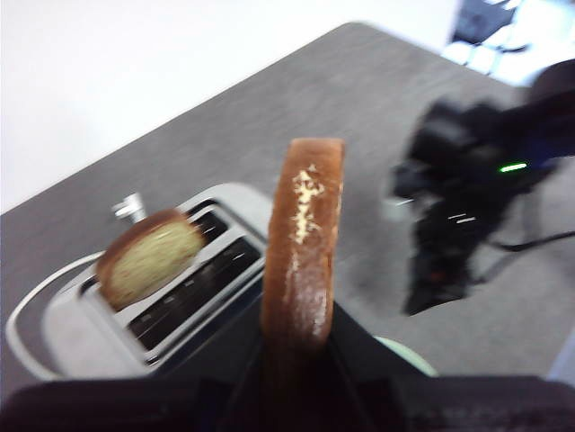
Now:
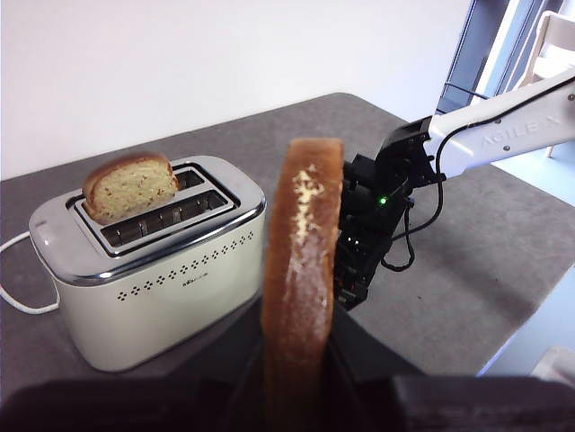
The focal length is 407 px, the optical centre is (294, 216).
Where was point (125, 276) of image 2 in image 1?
hidden
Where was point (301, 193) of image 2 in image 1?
moved
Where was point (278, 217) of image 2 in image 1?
moved
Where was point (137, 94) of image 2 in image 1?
[123, 83]
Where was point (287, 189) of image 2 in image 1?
moved
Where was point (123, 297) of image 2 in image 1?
hidden
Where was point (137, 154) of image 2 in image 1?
[152, 221]
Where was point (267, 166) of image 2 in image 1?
[284, 144]
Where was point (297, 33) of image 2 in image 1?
out of view
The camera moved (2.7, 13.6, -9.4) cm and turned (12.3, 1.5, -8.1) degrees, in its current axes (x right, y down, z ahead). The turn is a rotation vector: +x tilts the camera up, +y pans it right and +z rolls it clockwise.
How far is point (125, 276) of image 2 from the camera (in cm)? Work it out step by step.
Match in image 1: hidden, so can't triangulate
Depth by eye ≈ 40.5 cm
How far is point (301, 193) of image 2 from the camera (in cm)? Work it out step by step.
Match in image 1: it moved, so can't triangulate
Depth by eye ≈ 9.5 cm
